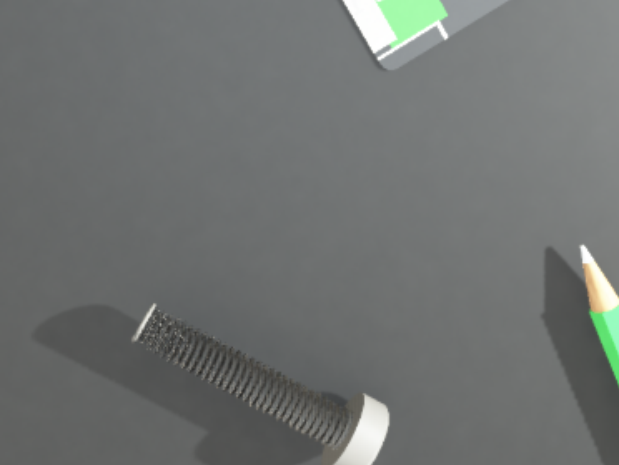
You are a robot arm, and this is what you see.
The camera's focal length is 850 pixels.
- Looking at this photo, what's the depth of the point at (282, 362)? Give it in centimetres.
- Approximately 23.8 centimetres
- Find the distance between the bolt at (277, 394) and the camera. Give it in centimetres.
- Approximately 22.3 centimetres
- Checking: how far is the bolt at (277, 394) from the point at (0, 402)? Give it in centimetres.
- Approximately 8.0 centimetres
